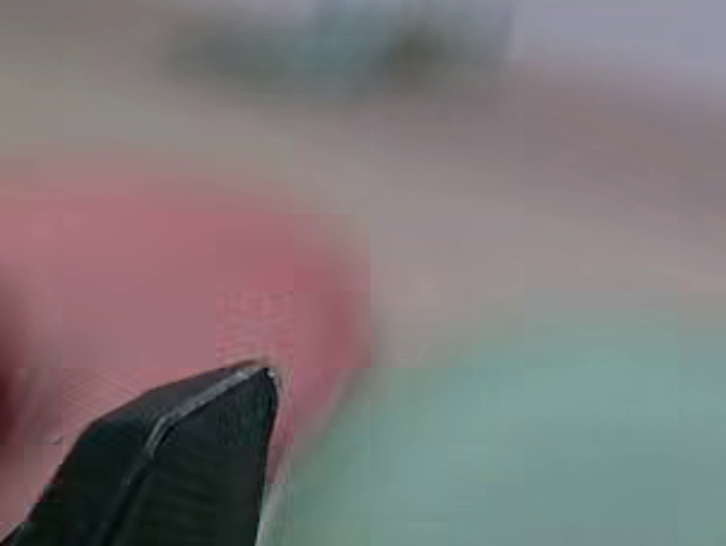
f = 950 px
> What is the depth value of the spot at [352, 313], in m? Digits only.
0.284
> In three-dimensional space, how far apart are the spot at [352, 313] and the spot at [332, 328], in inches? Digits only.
0.3
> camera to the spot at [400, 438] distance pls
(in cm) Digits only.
24.8
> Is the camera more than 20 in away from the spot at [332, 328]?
No
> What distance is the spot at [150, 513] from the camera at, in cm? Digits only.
7.1
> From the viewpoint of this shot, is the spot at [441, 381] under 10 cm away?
No
